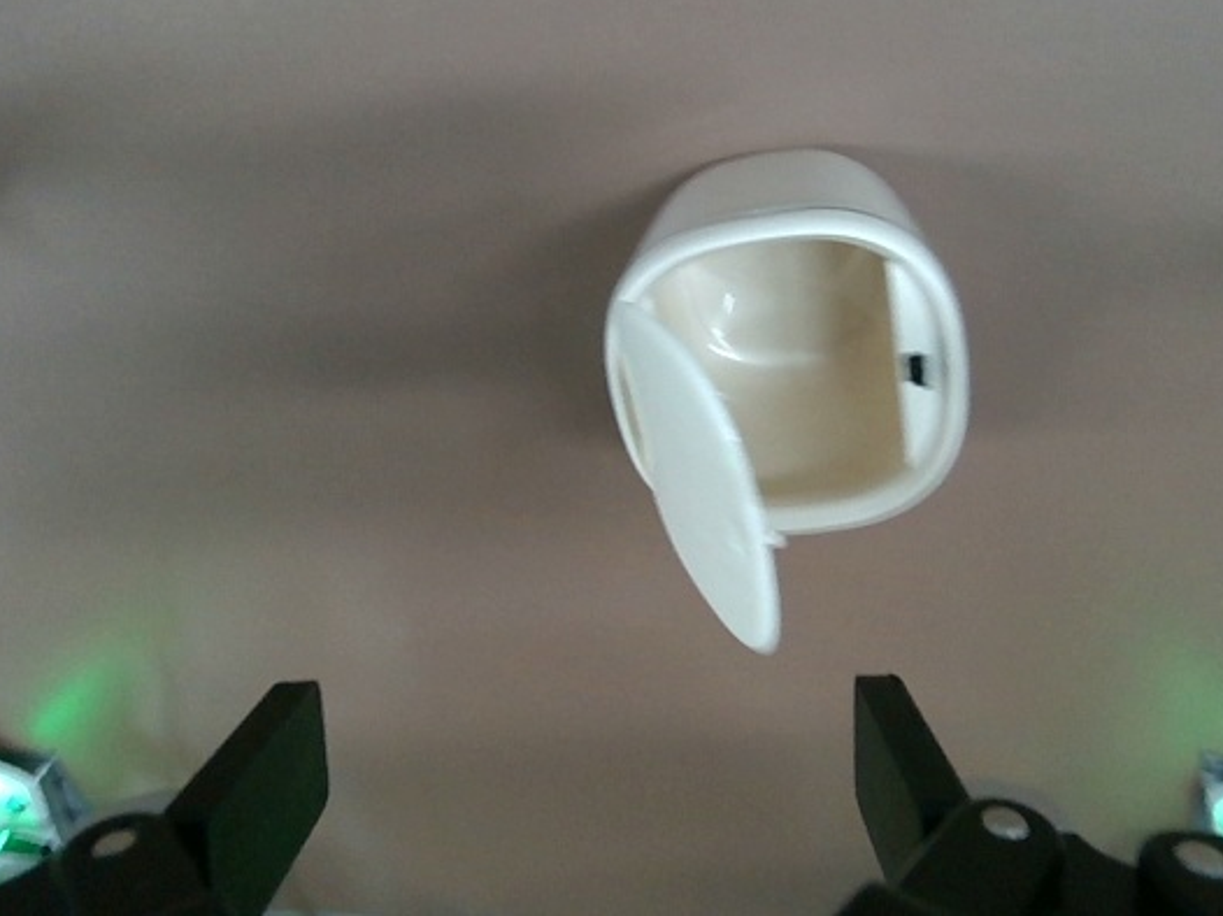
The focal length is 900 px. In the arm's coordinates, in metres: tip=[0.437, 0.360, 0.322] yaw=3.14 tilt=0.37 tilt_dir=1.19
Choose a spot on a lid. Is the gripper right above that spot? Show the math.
Lid: at (703, 503)
Where the gripper would land: (725, 175)
Error right in the picture ≈ 0.002 m
Error up in the picture ≈ -0.090 m
Picture right, in the arm's axes = (cos(yaw), sin(yaw)) = (cos(3.14), sin(3.14)) = (-1.000, 0.002)
Picture up, in the arm's axes = (-sin(yaw), cos(yaw)) = (-0.002, -1.000)
Move = error right × picture right + error up × picture up = 0.002 × (-1.000, 0.002) + (-0.090) × (-0.002, -1.000) = (-0.002, 0.090) m
Target = tip + move = (0.437, 0.360) + (-0.002, 0.090) = (0.435, 0.450) m
Length of the move = √((-0.002)² + 0.090²) = 0.090 m
Lined up (within 0.02 m)? 0.090 ≥ 0.02, so no
